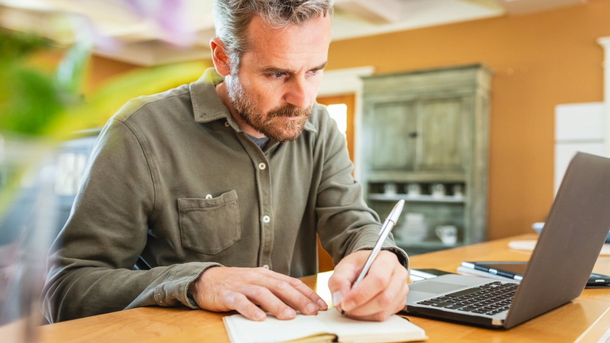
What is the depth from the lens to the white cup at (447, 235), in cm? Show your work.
Edges: (435, 232), (458, 232)
Actual size across the view ≈ 19.8 cm
Size in pixels = 458 − 435 = 23 px
Focal length ≈ 510 px
Distance from the camera = focal length × actual size / size in pixels = 510 × 19.8 / 23 = 439.0 cm
